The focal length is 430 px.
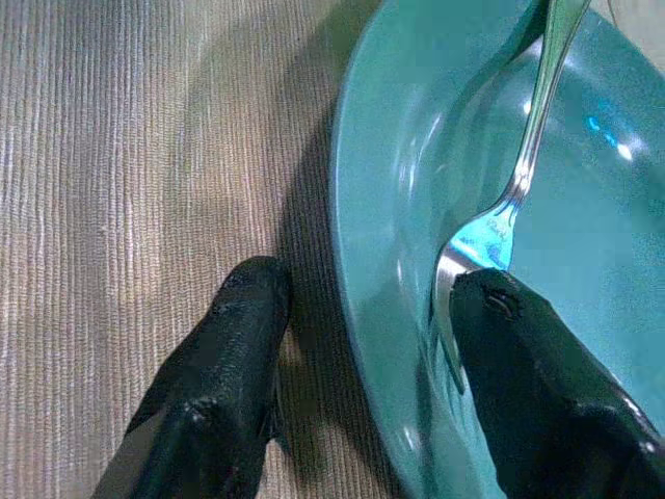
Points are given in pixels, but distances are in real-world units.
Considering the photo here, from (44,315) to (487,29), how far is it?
146mm

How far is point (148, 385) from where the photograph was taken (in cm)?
8.7

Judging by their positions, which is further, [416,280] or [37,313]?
[416,280]

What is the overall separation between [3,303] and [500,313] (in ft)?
0.316

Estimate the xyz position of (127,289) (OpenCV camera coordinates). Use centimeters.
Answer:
(-4.6, 0.8, 9.2)

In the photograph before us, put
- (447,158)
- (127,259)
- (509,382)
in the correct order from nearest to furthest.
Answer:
(509,382) → (127,259) → (447,158)

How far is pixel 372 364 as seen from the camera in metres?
0.085

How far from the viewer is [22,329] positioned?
83 millimetres

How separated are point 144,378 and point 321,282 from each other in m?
0.045

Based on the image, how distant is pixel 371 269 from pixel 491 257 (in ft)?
0.161

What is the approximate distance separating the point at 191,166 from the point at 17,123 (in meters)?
0.038

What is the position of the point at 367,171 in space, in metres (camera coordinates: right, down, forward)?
(0.007, -0.019, 0.101)

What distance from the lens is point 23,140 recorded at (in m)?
0.093

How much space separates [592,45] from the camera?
0.164m

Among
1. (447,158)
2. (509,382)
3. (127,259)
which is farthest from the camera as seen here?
(447,158)

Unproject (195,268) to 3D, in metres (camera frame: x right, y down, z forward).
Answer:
(-0.033, 0.004, 0.099)

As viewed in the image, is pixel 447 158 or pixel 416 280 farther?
pixel 447 158

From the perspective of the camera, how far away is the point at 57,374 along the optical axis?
83mm

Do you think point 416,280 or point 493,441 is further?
point 416,280

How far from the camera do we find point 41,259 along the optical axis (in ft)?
0.289

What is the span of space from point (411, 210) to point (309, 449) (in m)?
0.065

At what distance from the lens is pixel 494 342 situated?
0.260 feet

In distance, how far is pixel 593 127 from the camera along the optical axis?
0.178 metres
